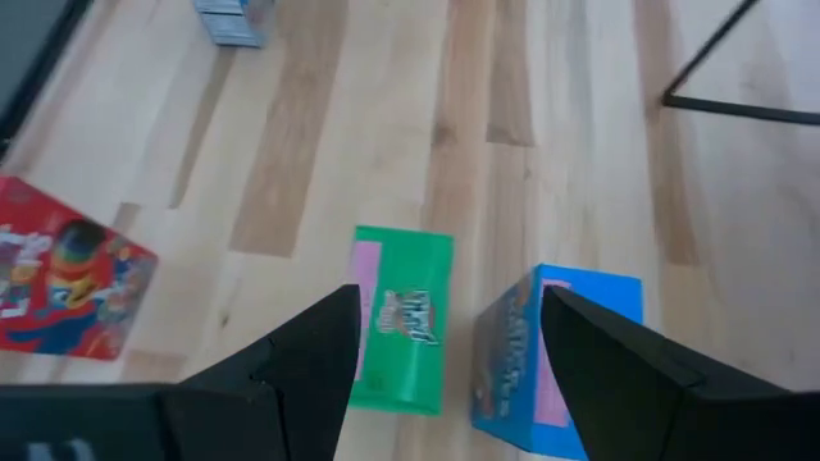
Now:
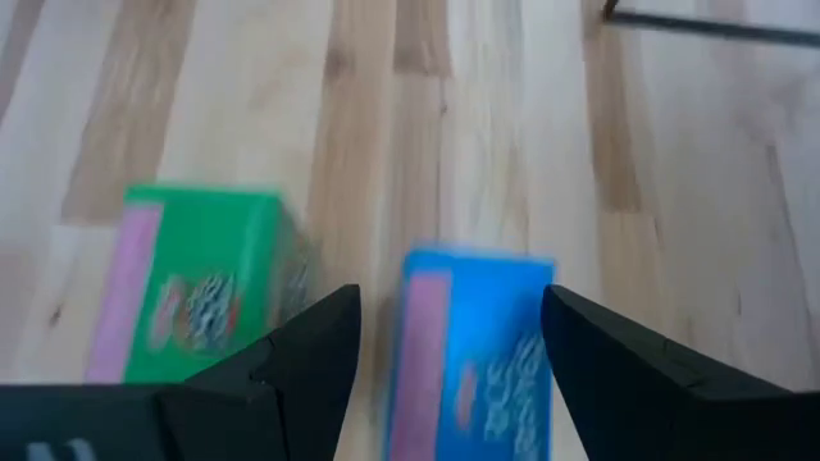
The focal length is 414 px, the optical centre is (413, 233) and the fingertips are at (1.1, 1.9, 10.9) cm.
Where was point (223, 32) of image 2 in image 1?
[353, 109]
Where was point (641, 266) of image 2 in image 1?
[700, 312]
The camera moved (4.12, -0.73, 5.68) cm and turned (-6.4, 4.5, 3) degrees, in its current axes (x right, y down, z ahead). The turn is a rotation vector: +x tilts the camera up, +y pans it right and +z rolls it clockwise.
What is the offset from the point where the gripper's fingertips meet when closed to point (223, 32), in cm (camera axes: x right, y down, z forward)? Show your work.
In image 1: (353, 109)
Lens distortion: small
Without the rotation = (353, 109) rotated by (6.4, -4.5, -3) degrees = (308, 59)
Shift in x = 308 − 223 = 85 px
Pixels from centre = 308 − 413 = -105 px
Depth = (focal length × move right − pixels from centre × move ahead) ÷ shift = (414 × 4.12 − (-105) × 5.68) ÷ 85 = (1705.68 − (-596.4)) ÷ 85 = 2302.08 ÷ 85 = 27.1 cm
Right of the camera ≈ -12.6 cm
Down from the camera ≈ -13.4 cm
Offset = (right, down, depth) − fingertips = (-12.6, -13.4, 27.1) − (1.1, 1.9, 10.9) = (-13.7, -15.3, 16.2) cm
If I closed now, would that point be between the fingertips? no
